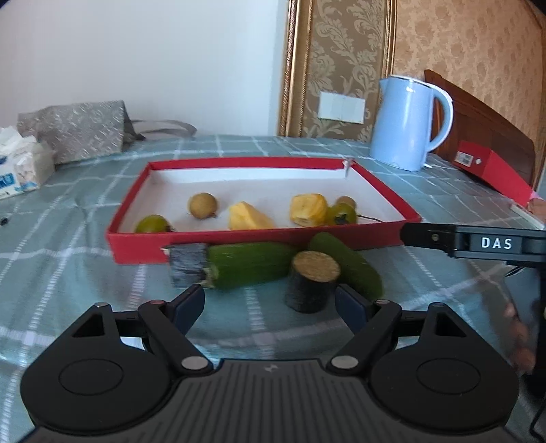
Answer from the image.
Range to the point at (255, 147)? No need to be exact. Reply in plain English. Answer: I'd say 56 cm.
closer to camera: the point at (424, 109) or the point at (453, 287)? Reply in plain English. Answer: I'd say the point at (453, 287).
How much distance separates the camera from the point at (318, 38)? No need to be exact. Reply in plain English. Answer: Close to 62 cm.
